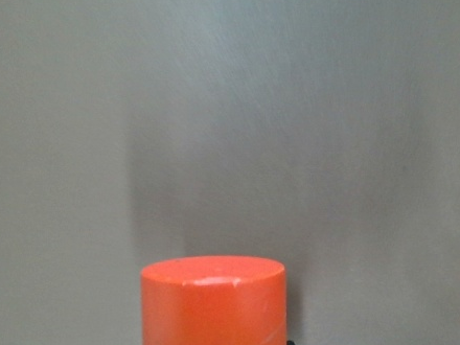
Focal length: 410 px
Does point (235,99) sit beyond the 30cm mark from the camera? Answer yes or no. no
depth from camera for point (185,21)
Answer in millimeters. 199mm
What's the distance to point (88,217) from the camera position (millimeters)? 200mm
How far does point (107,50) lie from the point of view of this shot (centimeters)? 20cm
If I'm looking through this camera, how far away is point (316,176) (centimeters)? 19cm
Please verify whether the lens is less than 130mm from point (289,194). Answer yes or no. no
